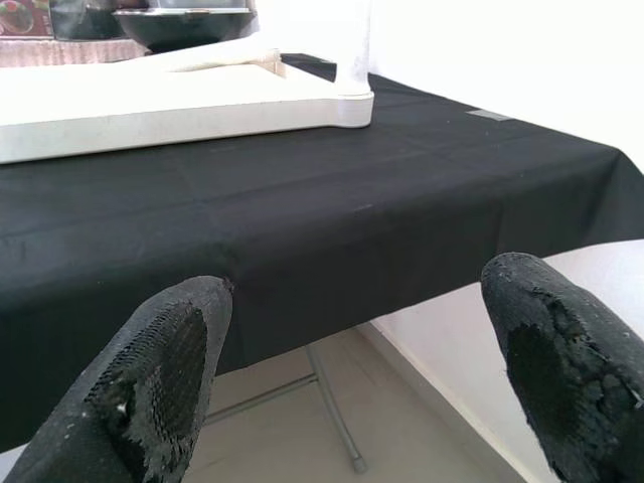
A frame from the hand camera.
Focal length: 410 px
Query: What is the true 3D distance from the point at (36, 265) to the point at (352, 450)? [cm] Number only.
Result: 75.0
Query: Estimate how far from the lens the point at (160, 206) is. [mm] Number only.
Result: 302
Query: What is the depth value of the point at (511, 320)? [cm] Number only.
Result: 8.3
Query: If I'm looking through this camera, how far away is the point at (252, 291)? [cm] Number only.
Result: 27.9
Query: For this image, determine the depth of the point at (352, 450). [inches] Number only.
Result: 32.3
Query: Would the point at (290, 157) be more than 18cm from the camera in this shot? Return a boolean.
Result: true
